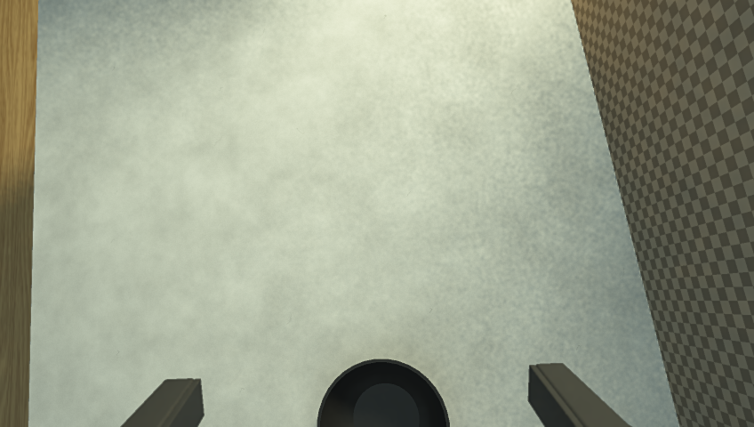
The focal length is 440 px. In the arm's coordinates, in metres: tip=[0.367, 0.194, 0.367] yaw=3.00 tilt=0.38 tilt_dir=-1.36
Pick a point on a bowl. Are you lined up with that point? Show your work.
Bowl: at (382, 398)
Going straight down, the gripper lands at: (410, 323)
Error right in the image ≈ -0.031 m
Error up in the image ≈ -0.069 m
Image right, in the arm's axes = (cos(yaw), sin(yaw)) = (cos(3.00), sin(3.00)) = (-0.990, 0.141)
Image up, in the arm's axes = (-sin(yaw), cos(yaw)) = (-0.141, -0.990)
Move = error right × image right + error up × image up = -0.031 × (-0.990, 0.141) + (-0.069) × (-0.141, -0.990) = (0.040, 0.064) m
New position = tip + move = (0.367, 0.194) + (0.040, 0.064) = (0.407, 0.258) m
Length of the move = √(0.040² + 0.064²) = 0.075 m
Lined up (within 0.02 m)? 0.075 ≥ 0.02, so no
